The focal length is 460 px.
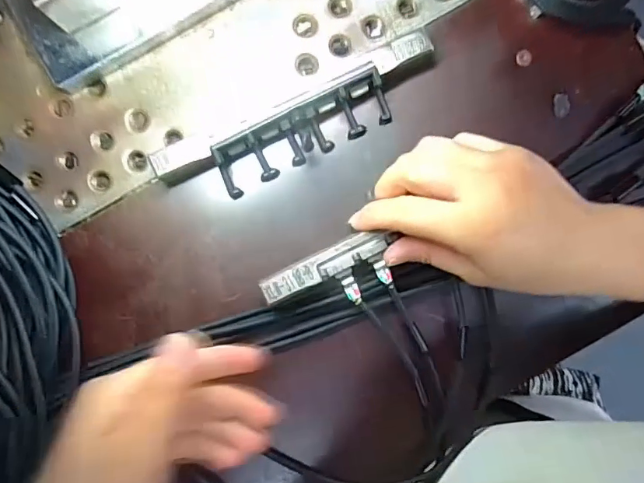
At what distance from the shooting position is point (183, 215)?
0.935ft

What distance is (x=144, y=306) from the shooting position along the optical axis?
0.943 ft

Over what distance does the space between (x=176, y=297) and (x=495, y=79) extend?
0.242 metres

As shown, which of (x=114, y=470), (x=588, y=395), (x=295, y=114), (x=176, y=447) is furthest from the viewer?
(x=588, y=395)

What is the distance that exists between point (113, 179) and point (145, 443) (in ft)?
0.537

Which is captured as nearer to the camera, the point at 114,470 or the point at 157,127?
the point at 114,470

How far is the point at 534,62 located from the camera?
0.289 meters

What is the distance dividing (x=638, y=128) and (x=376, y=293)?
193 millimetres

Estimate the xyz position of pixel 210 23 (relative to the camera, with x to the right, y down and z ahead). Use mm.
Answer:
(-68, -133, 287)

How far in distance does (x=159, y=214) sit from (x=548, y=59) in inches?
10.31

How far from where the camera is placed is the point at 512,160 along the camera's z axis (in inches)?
9.34

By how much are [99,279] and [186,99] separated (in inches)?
4.88

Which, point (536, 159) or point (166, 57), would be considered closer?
point (536, 159)

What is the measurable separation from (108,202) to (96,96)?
0.066m

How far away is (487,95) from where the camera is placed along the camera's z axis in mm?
287

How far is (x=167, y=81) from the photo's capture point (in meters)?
0.287

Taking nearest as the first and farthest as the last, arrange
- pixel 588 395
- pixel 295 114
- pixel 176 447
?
1. pixel 176 447
2. pixel 295 114
3. pixel 588 395

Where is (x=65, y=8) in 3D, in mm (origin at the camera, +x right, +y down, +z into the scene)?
(-138, -125, 254)

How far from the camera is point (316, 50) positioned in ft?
0.950

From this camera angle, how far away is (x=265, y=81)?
0.289 meters

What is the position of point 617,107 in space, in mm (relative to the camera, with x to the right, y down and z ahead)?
(183, -82, 283)

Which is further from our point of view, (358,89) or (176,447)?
(358,89)

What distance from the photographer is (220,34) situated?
0.945 ft
